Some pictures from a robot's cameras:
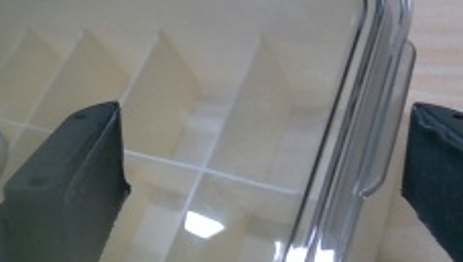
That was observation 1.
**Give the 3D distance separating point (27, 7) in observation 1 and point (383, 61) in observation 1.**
20.8 cm

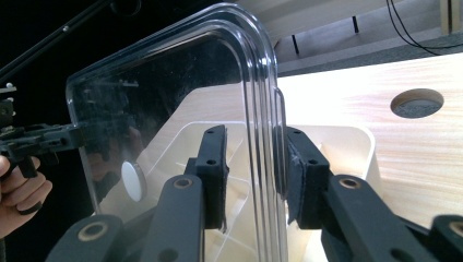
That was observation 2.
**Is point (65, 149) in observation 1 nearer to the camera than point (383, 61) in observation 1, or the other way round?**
Point (65, 149) in observation 1

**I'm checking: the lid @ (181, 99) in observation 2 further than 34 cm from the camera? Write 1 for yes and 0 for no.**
0

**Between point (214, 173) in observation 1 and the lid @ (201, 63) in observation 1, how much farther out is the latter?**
6.5 cm

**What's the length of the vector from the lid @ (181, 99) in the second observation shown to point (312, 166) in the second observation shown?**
12.9 cm

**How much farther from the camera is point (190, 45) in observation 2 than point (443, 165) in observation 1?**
6.0 cm

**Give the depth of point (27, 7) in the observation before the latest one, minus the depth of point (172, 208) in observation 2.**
18.6 cm

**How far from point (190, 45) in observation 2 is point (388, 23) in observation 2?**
170.3 cm

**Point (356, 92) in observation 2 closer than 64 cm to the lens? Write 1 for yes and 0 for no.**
1

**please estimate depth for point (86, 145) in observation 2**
29.3 cm

